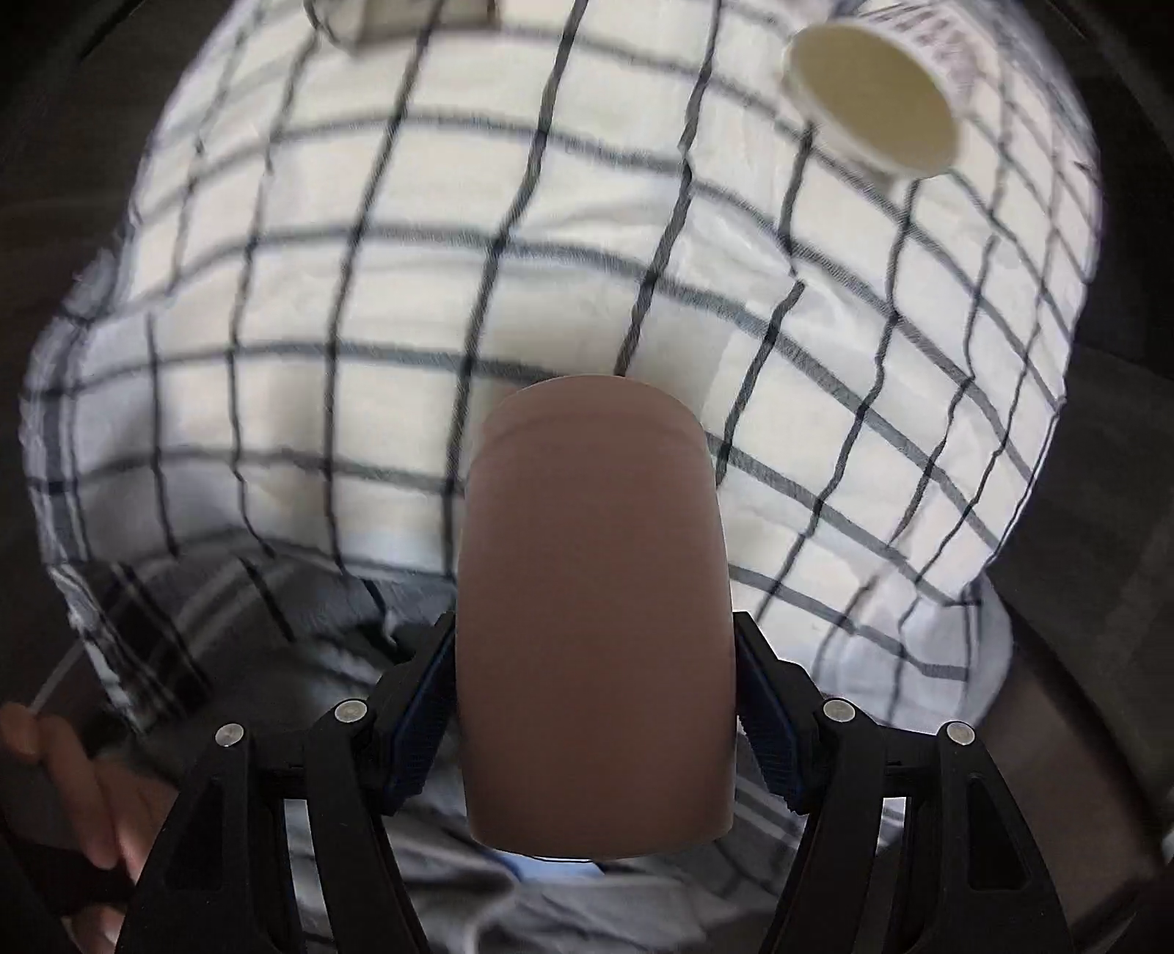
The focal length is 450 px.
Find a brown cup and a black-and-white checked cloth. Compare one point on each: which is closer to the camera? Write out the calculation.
Brown cup: at (593, 597), depth: about 8.5 cm
Black-and-white checked cloth: at (356, 249), depth: about 14.3 cm
Depths: 8.5 < 14.3
Answer: brown cup
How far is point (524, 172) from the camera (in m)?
0.14
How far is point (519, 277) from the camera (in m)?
0.15
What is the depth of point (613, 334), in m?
0.16
